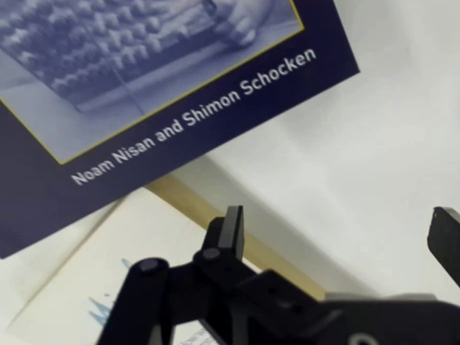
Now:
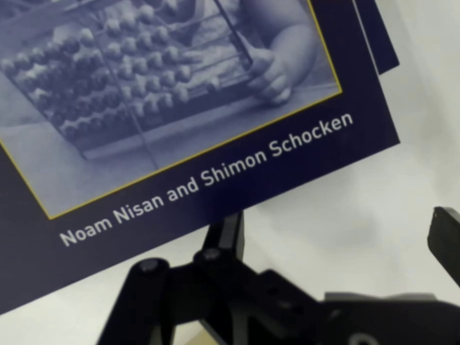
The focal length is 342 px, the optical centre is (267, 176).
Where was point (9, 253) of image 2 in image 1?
out of view
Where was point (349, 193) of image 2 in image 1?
hidden
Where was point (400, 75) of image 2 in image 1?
out of view
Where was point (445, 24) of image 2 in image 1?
out of view
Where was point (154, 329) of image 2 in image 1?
on the gripper
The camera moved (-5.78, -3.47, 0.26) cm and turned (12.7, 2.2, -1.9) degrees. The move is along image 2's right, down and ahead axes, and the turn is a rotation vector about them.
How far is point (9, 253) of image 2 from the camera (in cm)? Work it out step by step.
In image 1: out of view, so can't triangulate
Depth: about 13.2 cm
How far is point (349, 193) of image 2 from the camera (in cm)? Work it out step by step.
In image 1: hidden, so can't triangulate
Depth: about 17.7 cm
